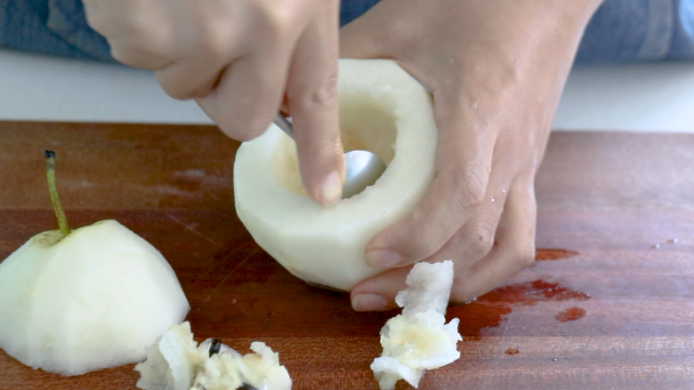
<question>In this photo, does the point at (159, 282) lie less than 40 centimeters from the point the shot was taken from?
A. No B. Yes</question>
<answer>B.</answer>
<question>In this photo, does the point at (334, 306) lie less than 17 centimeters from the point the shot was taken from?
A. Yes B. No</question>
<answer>B.</answer>
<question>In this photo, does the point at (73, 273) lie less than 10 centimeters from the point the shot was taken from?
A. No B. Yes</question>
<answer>A.</answer>
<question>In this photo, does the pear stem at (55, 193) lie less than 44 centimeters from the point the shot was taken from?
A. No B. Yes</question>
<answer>B.</answer>
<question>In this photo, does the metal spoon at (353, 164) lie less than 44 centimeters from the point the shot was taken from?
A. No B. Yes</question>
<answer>B.</answer>
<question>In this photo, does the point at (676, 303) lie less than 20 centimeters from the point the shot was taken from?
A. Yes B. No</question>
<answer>B.</answer>
